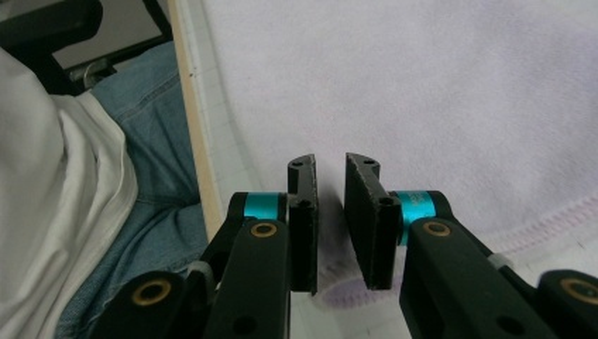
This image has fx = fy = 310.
**Question:** In terms of depth, which comes first from the camera: the point at (121, 156) or the point at (237, 240)? Tell me briefly.
**Answer:** Going with the point at (237, 240).

**Question:** The point at (172, 50) is how far from the point at (516, 20)? No need to be exact. Tell me briefly.
**Answer:** Somewhere around 361 mm.

**Question:** Let me know the depth of the point at (172, 50). No need to be exact. Tell me briefly.
**Answer:** I'd say 388 mm.

